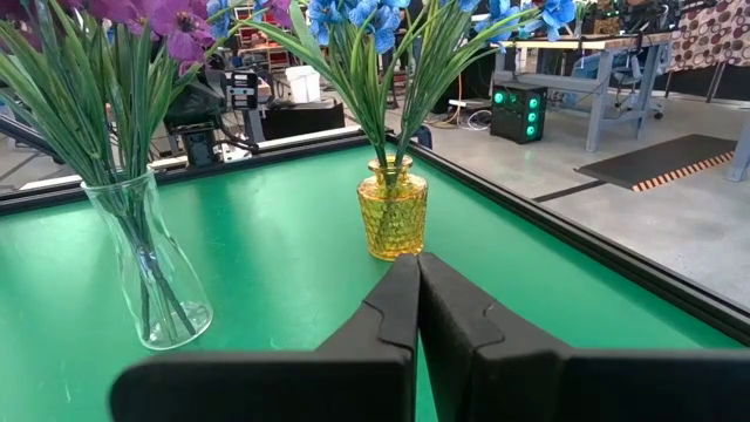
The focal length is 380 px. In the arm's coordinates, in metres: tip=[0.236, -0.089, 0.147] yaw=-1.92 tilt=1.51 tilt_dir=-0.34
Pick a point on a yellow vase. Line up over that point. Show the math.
Yellow vase: at (393, 211)
Spot straight below the gripper: below the picture
Offset right in the picture ≈ 0.002 m
Offset up in the picture ≈ 0.252 m
Picture right, in the arm's axes = (cos(yaw), sin(yaw)) = (cos(-1.92), sin(-1.92)) = (-0.342, -0.940)
Picture up, in the arm's axes = (-sin(yaw), cos(yaw)) = (0.940, -0.342)
Move = offset right * picture right + offset up * picture up = 0.002 * (-0.342, -0.940) + 0.252 * (0.940, -0.342) = (0.236, -0.088) m
New position = tip + move = (0.236, -0.089) + (0.236, -0.088) = (0.472, -0.177) m
Distance to move = sqrt(0.236^2 + (-0.088)^2) = 0.252 m
Lined up to begin with (within 0.02 m)? 0.252 >= 0.02, so no
